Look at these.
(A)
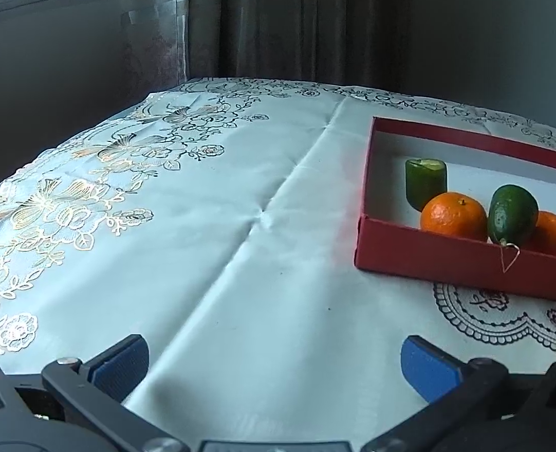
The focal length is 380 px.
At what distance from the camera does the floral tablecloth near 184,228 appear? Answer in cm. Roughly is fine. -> 25 cm
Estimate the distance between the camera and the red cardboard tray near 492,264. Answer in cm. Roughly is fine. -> 18 cm
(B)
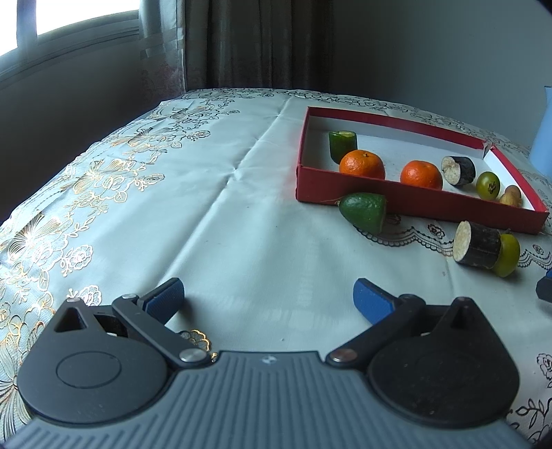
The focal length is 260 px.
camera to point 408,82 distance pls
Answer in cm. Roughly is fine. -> 93 cm
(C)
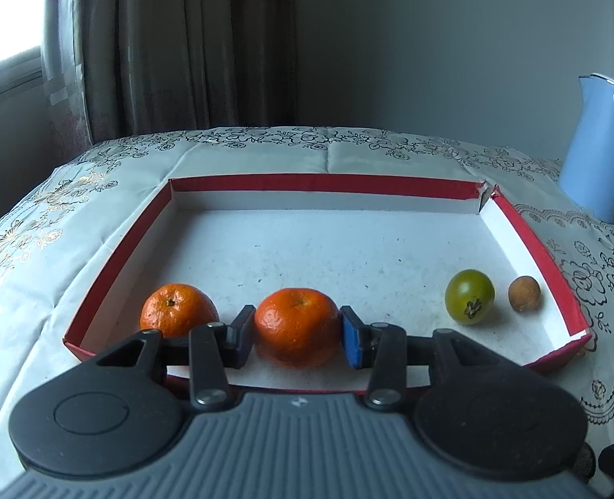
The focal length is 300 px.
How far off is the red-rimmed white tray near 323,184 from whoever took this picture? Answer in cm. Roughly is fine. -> 26 cm
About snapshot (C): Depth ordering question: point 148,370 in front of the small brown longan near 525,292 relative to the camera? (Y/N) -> Y
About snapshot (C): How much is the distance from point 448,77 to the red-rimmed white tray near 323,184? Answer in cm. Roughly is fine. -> 90 cm
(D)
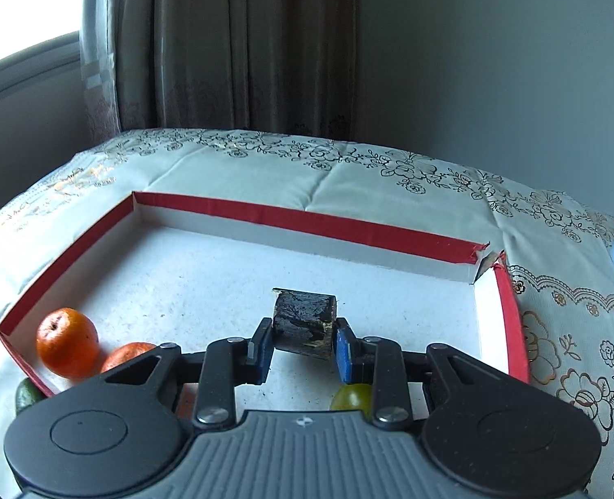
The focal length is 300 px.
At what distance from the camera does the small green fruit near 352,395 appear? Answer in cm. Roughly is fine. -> 11 cm
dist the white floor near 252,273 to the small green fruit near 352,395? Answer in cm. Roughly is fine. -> 13 cm
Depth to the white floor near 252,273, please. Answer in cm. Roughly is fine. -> 22 cm
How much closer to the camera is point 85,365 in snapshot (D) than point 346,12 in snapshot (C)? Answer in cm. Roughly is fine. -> 69 cm
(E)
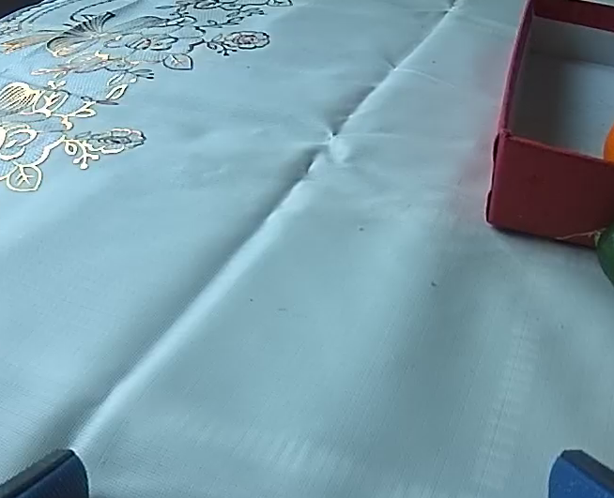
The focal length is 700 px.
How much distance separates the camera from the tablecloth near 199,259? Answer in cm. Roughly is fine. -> 22 cm
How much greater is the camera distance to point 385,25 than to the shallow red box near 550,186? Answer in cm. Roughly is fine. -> 18 cm
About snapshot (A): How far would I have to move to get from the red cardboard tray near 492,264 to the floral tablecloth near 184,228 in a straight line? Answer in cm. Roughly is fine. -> 19 cm
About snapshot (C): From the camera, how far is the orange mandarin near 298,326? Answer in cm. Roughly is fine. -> 12 cm
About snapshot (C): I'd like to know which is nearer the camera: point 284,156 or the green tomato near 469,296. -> the green tomato near 469,296
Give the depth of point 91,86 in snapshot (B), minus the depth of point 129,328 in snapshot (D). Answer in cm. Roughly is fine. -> 37 cm
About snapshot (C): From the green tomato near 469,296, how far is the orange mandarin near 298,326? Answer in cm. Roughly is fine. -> 11 cm
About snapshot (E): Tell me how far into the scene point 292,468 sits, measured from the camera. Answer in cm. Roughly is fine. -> 15 cm
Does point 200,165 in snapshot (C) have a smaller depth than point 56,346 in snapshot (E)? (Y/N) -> N
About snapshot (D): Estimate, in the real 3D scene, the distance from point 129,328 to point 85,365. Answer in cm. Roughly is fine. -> 4 cm
